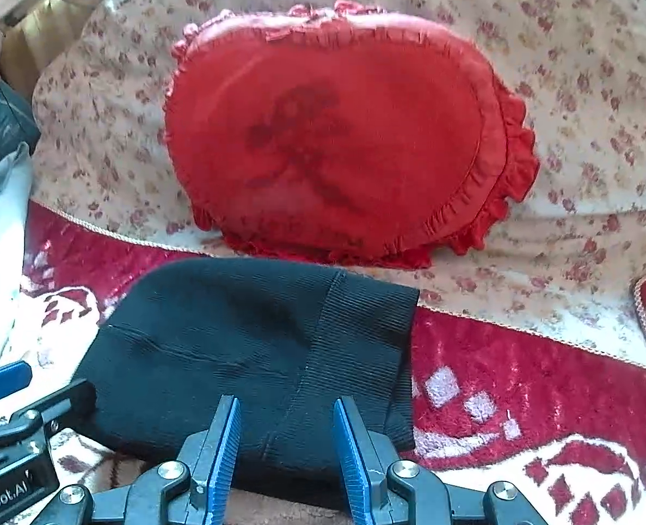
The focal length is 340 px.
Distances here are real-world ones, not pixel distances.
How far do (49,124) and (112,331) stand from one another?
744 mm

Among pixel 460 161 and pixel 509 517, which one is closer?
pixel 509 517

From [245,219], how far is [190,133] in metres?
0.119

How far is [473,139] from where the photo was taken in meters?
0.289

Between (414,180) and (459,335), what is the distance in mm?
150

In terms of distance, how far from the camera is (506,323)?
0.921ft

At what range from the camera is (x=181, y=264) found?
22.6 centimetres

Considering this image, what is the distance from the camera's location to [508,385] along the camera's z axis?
0.202m

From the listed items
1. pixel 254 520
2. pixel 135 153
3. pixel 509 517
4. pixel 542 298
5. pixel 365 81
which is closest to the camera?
pixel 509 517

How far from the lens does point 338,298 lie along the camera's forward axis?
197 mm

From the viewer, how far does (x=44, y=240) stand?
37.9 centimetres

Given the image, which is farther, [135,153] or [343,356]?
[135,153]

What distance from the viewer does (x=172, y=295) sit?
0.212 meters

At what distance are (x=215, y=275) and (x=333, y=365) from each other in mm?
100

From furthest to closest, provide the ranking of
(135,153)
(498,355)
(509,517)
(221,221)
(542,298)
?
(135,153)
(221,221)
(542,298)
(498,355)
(509,517)

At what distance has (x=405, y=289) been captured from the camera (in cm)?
19.9

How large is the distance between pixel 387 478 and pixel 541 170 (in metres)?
0.417

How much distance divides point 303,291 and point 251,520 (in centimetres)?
14.0

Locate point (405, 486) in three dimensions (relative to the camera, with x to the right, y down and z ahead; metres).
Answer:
(0.023, 0.054, 0.068)

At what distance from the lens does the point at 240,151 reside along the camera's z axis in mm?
329

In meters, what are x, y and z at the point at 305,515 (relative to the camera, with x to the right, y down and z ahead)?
(-0.006, 0.138, 0.147)

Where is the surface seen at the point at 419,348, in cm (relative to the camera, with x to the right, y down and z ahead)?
(7.3, 6.1, 23.7)

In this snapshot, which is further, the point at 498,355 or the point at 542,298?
the point at 542,298
